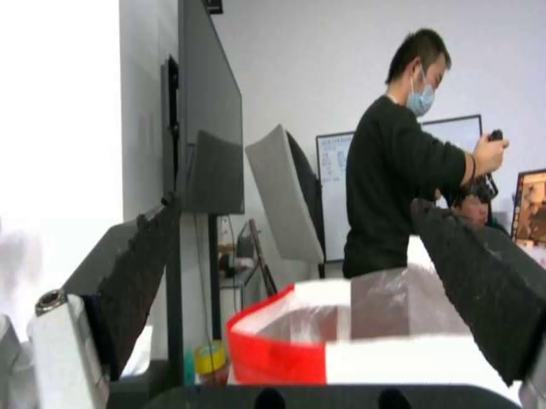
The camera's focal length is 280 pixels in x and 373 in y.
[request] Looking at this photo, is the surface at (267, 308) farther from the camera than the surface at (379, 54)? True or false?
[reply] false
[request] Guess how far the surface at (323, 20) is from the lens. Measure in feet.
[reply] 9.2 ft
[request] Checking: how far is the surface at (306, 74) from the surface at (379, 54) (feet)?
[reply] 2.4 ft
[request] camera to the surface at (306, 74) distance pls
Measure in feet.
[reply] 9.2 ft
